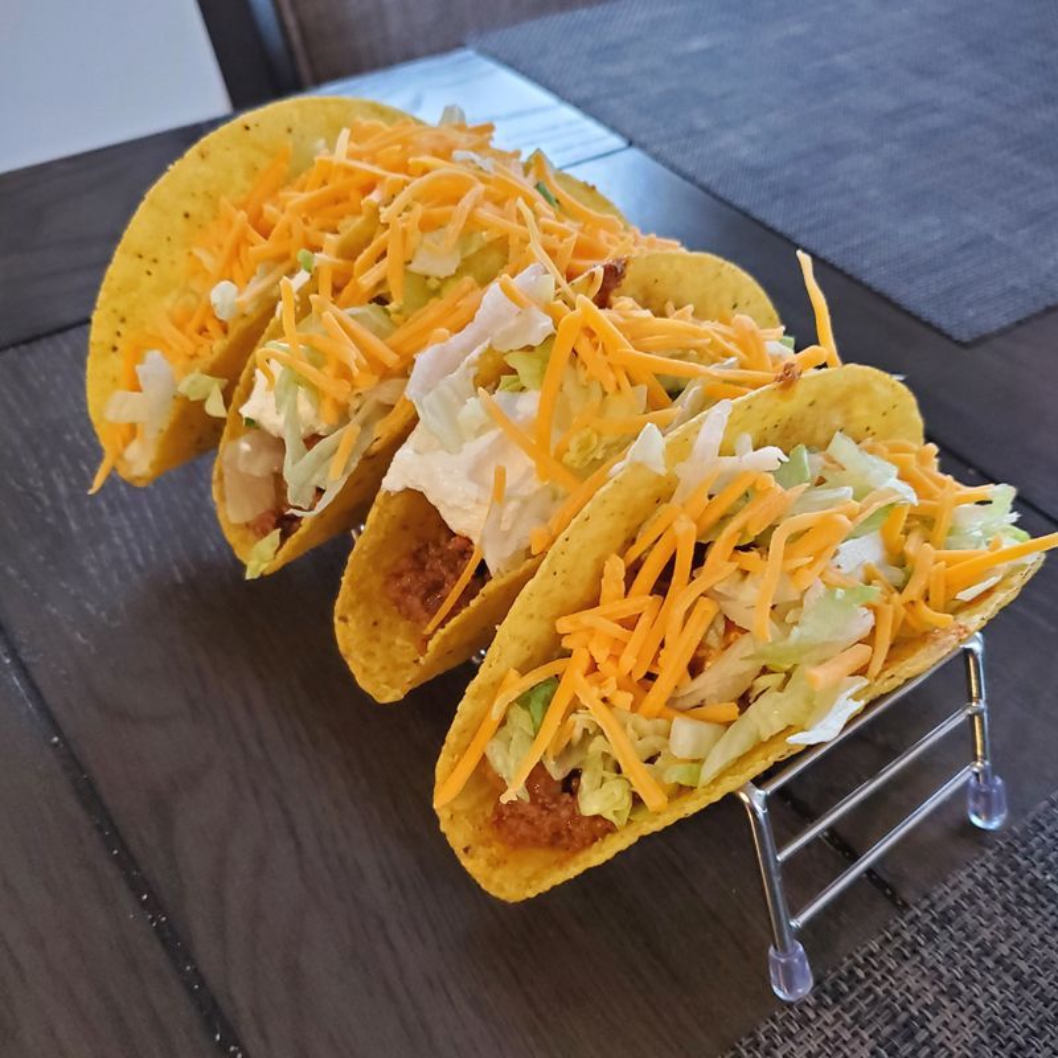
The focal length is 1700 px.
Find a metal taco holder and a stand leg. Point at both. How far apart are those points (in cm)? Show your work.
Metal taco holder: at (774, 856), depth ≈ 32.4 cm
Stand leg: at (775, 899), depth ≈ 32.6 cm
Gap across the image ≈ 0.9 cm
Depth gap = 32.6 - 32.4 = 0.2 cm
Straight-line distance = sqrt(gap across the image^2 + depth gap^2) = sqrt(0.9^2 + 0.2^2) = 0.9 cm
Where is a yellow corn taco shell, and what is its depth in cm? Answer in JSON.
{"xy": [579, 587], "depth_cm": 32.3}
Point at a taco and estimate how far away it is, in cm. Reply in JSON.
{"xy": [537, 443], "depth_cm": 33.4}
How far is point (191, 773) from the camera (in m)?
0.38
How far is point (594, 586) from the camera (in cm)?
32.6
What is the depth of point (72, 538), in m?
0.44
